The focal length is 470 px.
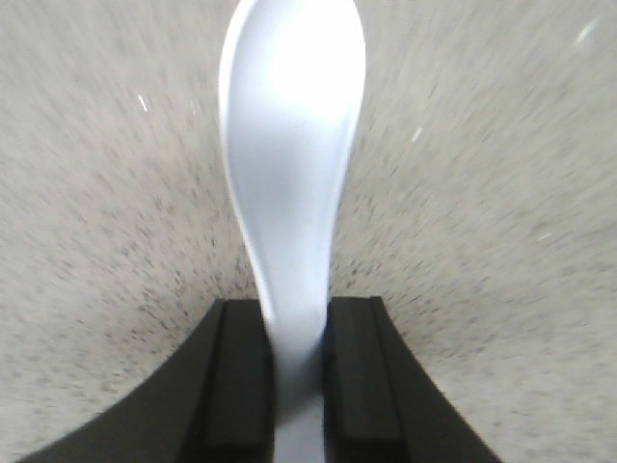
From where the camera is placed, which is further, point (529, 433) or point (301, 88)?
point (529, 433)

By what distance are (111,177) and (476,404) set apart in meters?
0.212

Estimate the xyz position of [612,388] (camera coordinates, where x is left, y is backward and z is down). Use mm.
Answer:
(-150, -228, 83)

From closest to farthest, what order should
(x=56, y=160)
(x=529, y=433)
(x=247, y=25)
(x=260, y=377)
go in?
1. (x=260, y=377)
2. (x=247, y=25)
3. (x=529, y=433)
4. (x=56, y=160)

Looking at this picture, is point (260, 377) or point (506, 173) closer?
point (260, 377)

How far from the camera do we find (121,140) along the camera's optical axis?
251 millimetres

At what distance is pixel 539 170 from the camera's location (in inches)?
9.83

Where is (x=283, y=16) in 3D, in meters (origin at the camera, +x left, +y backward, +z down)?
(0.003, -0.107, -0.044)

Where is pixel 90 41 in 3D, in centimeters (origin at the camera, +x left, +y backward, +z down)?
(11.2, -26.0, -9.3)

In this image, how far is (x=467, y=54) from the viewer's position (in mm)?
262

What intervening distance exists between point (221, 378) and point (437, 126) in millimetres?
206

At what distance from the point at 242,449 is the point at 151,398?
0.052ft

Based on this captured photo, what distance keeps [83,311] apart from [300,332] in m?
0.169

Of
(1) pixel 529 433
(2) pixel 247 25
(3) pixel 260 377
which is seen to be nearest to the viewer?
(3) pixel 260 377

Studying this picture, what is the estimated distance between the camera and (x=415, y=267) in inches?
9.41

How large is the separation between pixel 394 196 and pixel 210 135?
10.2 cm

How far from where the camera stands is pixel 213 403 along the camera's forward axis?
0.077m

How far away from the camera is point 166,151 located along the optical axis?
0.820 feet

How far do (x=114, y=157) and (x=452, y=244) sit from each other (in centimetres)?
18.0

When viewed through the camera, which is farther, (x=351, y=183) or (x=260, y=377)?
(x=351, y=183)

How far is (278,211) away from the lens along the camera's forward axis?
109 millimetres

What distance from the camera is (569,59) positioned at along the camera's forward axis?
0.261 meters

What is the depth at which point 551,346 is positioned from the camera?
23.1 cm
